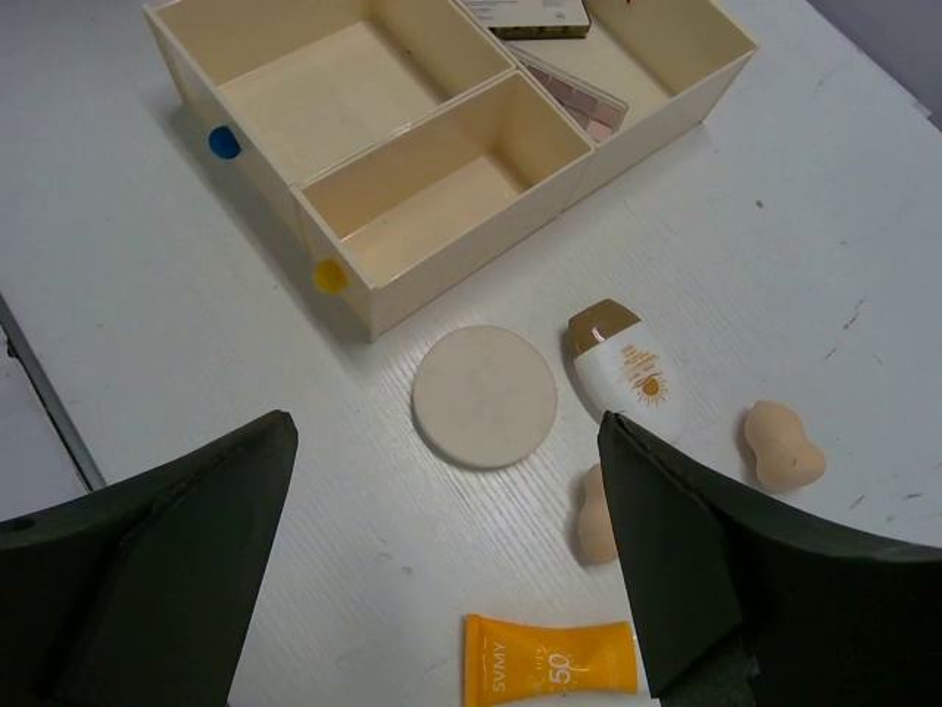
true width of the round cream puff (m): 0.09
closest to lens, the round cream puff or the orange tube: orange tube
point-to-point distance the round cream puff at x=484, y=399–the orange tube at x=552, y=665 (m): 0.15
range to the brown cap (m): 0.36
